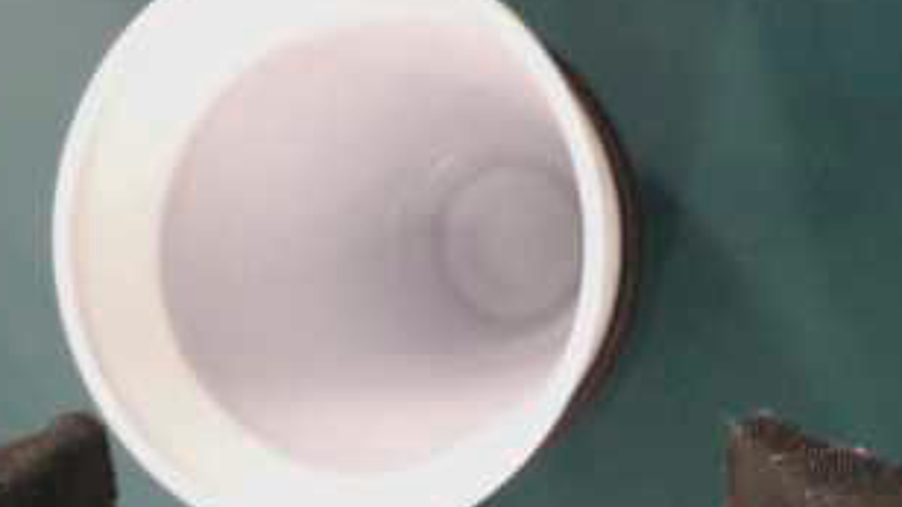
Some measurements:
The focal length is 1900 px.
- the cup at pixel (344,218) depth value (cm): 30.6
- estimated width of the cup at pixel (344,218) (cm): 8.0
